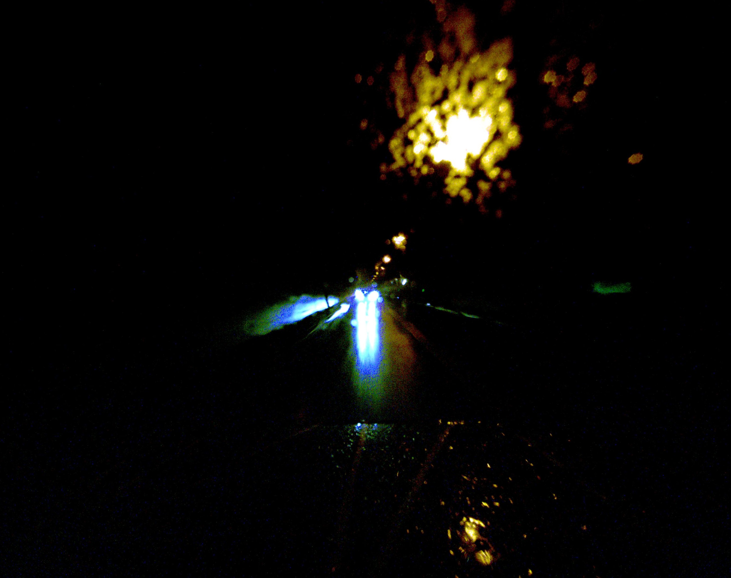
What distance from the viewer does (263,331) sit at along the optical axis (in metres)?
8.28

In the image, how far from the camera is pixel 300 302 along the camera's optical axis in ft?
43.6

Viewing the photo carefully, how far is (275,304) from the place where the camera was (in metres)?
9.73

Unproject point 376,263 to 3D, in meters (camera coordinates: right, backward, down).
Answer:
(1.28, -33.19, -3.68)

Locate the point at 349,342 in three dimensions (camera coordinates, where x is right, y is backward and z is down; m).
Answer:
(-0.58, -8.28, 1.63)

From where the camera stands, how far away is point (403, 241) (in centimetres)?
1681

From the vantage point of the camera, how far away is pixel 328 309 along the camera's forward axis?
2056 cm

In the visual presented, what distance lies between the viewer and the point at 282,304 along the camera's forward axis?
35.2ft

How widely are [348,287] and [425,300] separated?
18.0 meters

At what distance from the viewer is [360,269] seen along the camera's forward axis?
4292 centimetres

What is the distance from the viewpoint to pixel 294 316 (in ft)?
38.8

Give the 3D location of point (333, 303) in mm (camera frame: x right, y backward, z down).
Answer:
(-3186, -24360, 1120)

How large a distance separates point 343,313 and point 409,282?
26945 mm

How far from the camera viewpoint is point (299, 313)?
12.8m
